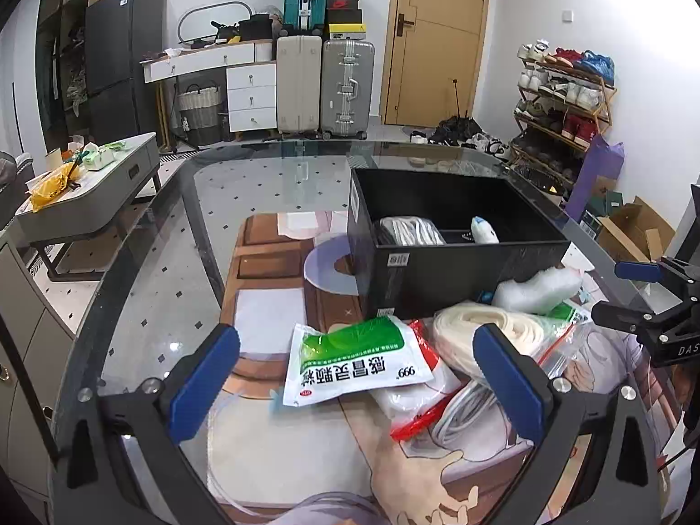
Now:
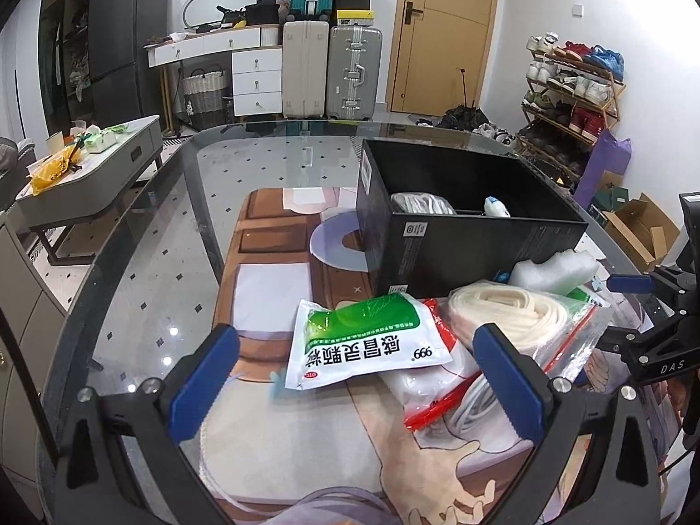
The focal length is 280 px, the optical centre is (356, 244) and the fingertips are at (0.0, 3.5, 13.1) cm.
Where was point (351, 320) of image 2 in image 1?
[342, 342]
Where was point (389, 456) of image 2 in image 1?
[378, 464]
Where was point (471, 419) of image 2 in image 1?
[453, 431]
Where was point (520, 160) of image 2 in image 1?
[508, 180]
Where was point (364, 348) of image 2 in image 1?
[352, 368]
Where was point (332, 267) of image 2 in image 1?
[325, 291]
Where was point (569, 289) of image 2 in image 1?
[553, 306]
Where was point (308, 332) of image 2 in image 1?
[302, 354]
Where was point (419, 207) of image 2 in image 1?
[406, 231]
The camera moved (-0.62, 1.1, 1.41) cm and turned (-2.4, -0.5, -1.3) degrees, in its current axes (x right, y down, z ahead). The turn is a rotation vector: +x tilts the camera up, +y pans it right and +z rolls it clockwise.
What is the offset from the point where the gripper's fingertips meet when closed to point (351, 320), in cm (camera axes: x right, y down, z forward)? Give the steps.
Match in image 1: (342, 342)
Lens distortion: small
Without the rotation = (342, 342) rotated by (2.4, 0.5, 1.3) degrees = (343, 329)
Disparity in y = 329 − 320 = 9 px, too small to triangulate
Depth ≈ 15.3 cm
Right of the camera = (x − centre x) × depth ÷ focal length = (351 − 356) × 15.3 ÷ 280 = -0.3 cm
Down from the camera = (y − centre y) × depth ÷ focal length = (320 − 244) × 15.3 ÷ 280 = 4.2 cm
From the fingertips = (right, down, depth) − fingertips = (-0.3, 4.2, 15.3) − (0.0, 3.5, 13.1) = (-0.3, 0.7, 2.2) cm
Between the fingers? no
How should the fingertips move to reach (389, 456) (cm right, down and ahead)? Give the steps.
Match in image 1: (378, 464)
Lens distortion: too large to triangulate
Depth ≈ 11.4 cm
Right of the camera ≈ 1.7 cm
Down from the camera ≈ 11.1 cm
From the fingertips = (right, down, depth) − fingertips = (1.7, 11.1, 11.4) − (0.0, 3.5, 13.1) = (1.7, 7.6, -1.7) cm
Between the fingers? no
